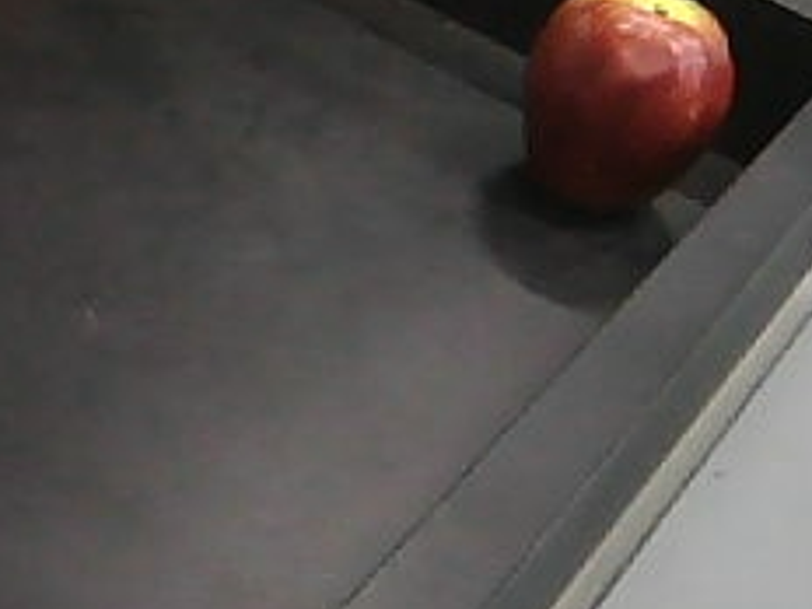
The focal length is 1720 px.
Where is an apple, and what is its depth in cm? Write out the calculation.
Position in the image: (631, 71)
Edge pixels: (523, 96), (733, 96)
Size in pixels = 733 − 523 = 210 px
True size ≈ 7.8 cm
Distance from the camera = focal length × true size ÷ size in pixels = 1720 × 7.8 ÷ 210 = 63.9 cm
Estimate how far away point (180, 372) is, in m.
0.555
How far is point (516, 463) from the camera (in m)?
0.437
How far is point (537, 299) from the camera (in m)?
0.633
